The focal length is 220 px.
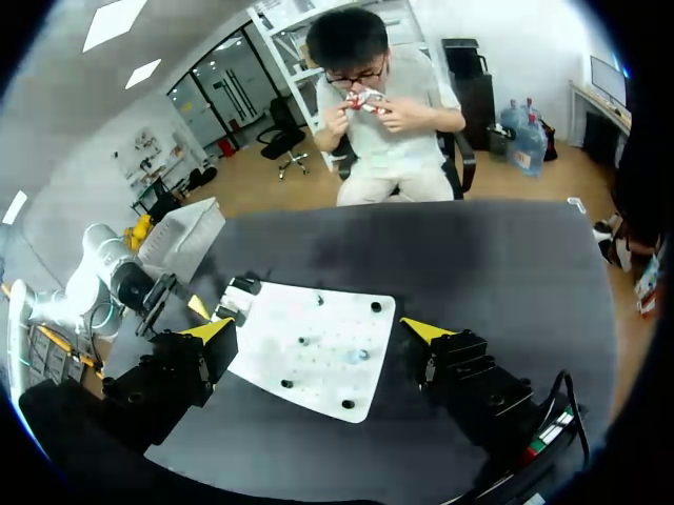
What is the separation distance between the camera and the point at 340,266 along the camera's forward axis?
0.338 metres

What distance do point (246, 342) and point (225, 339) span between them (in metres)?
0.238

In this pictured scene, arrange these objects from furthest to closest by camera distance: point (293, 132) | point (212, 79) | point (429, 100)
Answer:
point (212, 79), point (293, 132), point (429, 100)

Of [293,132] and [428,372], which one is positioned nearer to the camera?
[428,372]

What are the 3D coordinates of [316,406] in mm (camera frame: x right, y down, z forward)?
(-9, 184, 206)

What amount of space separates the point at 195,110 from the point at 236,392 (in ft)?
18.031

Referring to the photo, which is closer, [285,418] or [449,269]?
[285,418]

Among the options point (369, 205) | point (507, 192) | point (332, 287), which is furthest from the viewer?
point (507, 192)

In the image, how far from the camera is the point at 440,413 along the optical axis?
0.155 metres

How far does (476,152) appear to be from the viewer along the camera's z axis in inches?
60.53

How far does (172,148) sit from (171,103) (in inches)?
47.34

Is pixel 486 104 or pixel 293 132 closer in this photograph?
pixel 486 104

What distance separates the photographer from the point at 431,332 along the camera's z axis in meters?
0.084

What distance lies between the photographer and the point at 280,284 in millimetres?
351

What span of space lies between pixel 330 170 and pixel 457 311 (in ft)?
6.852

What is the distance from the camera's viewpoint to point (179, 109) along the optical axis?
12.095 feet

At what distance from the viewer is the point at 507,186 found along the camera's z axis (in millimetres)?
1175

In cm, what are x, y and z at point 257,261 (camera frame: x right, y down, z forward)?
(-13.1, 3.1, 42.3)

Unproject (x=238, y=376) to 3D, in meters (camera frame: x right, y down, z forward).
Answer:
(-0.126, 0.192, 0.269)

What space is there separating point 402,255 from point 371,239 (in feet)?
0.204

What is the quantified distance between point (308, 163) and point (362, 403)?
99.13 inches

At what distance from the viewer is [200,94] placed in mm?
3366

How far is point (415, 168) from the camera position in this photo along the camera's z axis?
2.191ft
